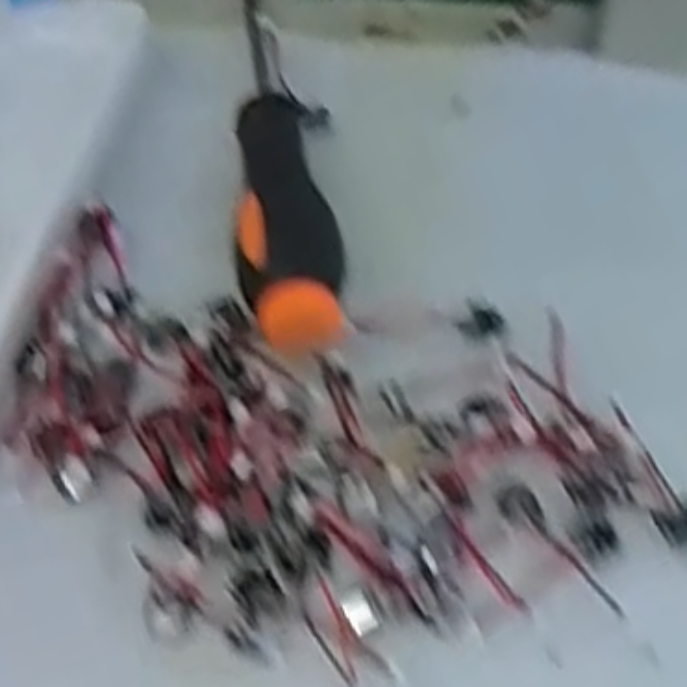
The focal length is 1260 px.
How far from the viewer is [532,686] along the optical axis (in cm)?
31.8

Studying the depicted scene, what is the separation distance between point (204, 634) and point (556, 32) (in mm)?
277

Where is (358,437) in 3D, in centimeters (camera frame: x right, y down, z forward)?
(0.4, 2.7, 35.8)

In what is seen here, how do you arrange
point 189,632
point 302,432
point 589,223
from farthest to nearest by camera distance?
1. point 589,223
2. point 302,432
3. point 189,632

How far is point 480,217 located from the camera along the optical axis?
0.425 meters

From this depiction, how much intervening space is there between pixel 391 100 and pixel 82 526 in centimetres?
20.0

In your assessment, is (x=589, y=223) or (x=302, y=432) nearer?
(x=302, y=432)

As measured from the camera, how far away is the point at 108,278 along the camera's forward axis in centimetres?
39.8

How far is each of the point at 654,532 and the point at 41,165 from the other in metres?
0.268

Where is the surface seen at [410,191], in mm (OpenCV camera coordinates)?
(23, -52, 433)

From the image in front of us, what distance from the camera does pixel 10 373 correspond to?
36.8cm

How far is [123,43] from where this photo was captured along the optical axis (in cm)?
45.0

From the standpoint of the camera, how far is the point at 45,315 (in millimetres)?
376

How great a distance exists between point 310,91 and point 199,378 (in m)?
0.134

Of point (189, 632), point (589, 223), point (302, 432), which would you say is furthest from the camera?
point (589, 223)

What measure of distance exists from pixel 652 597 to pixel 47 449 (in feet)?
0.562

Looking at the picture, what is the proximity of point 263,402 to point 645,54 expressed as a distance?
207 millimetres

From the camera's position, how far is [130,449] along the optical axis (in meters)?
0.358

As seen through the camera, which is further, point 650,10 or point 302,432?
point 650,10

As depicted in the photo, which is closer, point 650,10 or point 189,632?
point 189,632

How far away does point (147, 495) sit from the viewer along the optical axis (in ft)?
1.131

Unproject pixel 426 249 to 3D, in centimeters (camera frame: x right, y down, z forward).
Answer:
(2.7, -3.1, 41.5)

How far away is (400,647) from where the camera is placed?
0.322 meters
